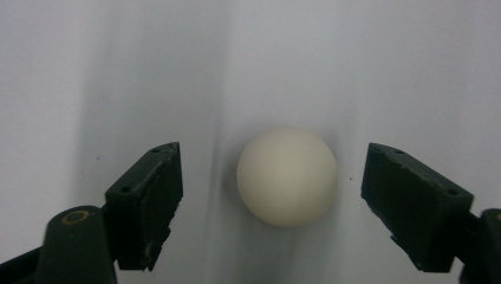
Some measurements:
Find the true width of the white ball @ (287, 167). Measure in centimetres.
4.0cm

